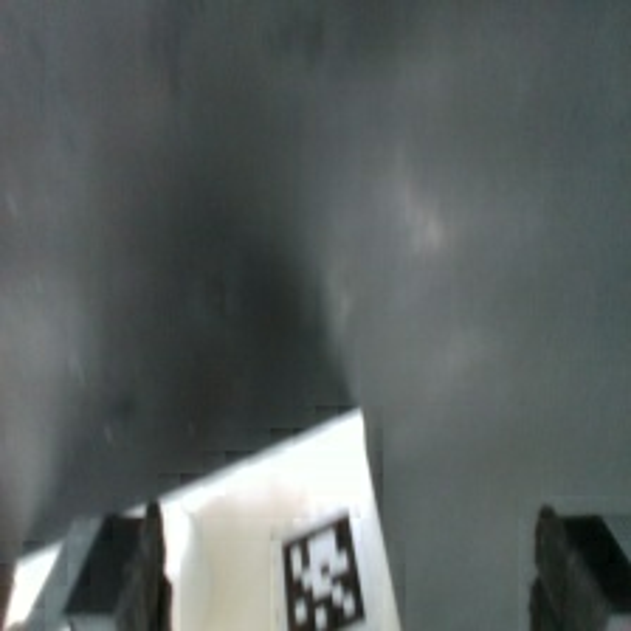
Q: Estimate the depth separation of the surface at (221, 454) relative to the surface at (114, 319). I need it in mm. Answer in a sentence.
A: I'd say 21 millimetres.
Q: So how far away from us is the surface at (94, 452) in this picture in mm? Tell me briefly.
A: Roughly 132 millimetres from the viewpoint.
Q: Tell me: the surface at (69, 102) or the surface at (116, 342), which is nearer the camera? Answer in a sentence.
A: The nearer one is the surface at (69, 102).
Q: What's the camera's distance to the surface at (285, 584) in mm? Answer in a sentence.
A: The camera is 124 millimetres from the surface at (285, 584).
Q: How much distance separates the camera from the surface at (190, 314) in mm? Tell me briefly.
A: Roughly 124 millimetres from the viewpoint.
Q: Please compute the straight-line distance between the surface at (114, 319) and the surface at (285, 584). I need it in mm. Answer in a sentence.
A: I get 62 millimetres.
